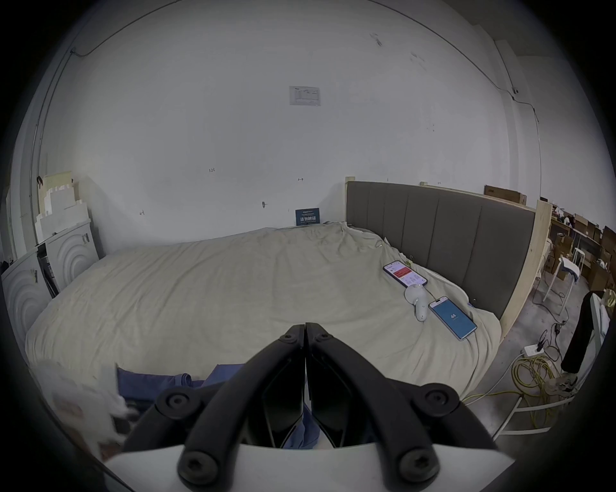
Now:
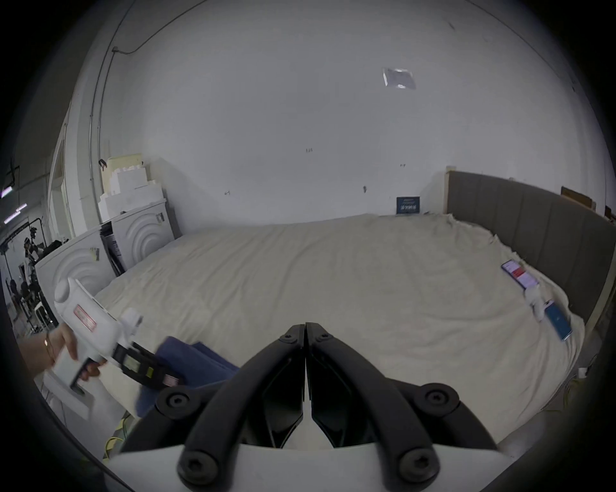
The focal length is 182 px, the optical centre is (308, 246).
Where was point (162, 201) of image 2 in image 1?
[87, 222]
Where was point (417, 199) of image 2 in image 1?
[316, 210]
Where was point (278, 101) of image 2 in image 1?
[188, 122]
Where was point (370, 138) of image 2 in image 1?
[269, 155]
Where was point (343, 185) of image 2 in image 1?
[243, 202]
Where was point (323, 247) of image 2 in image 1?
[211, 263]
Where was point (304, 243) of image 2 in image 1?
[197, 259]
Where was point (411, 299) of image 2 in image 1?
[267, 305]
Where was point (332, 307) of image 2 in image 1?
[198, 315]
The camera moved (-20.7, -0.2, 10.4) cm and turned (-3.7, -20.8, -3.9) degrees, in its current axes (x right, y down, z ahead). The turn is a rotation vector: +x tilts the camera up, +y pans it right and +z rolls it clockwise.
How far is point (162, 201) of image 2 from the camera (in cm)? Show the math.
Same point in image 1: (87, 222)
Lens distortion: too large to triangulate
Depth by eye ≈ 117.8 cm
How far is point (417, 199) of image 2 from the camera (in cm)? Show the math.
Same point in image 1: (316, 210)
Lens distortion: too large to triangulate
Depth by eye ≈ 108.7 cm
